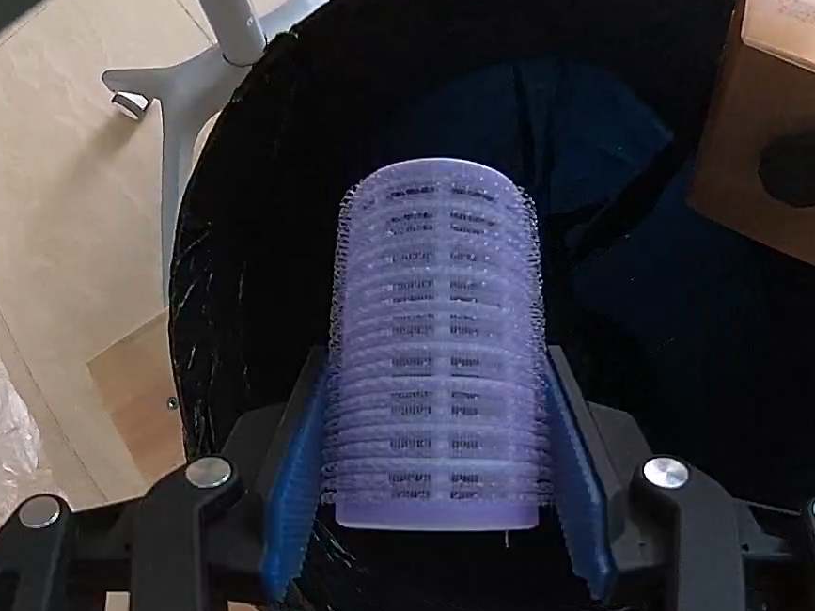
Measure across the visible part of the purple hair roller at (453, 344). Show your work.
Physical size ≈ 4.0 cm
Edge pixels: (329, 344), (544, 344)
Apparent size = 544 - 329 = 215 px
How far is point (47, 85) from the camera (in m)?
0.87
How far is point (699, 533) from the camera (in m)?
0.06
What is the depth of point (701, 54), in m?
0.15
